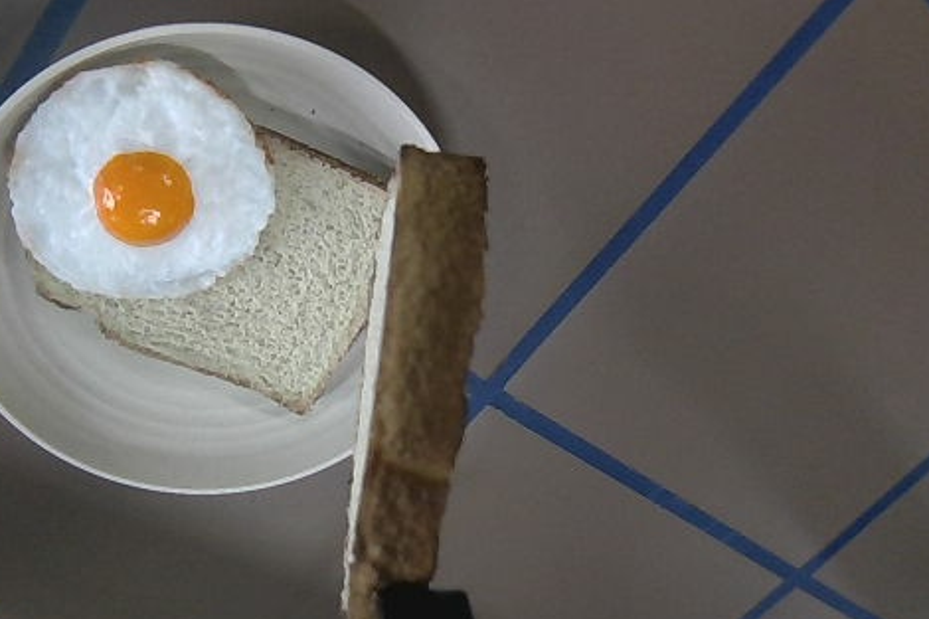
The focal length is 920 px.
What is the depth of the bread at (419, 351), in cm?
15.8
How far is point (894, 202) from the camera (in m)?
0.41
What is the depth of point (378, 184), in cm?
34.3
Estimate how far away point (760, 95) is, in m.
0.38
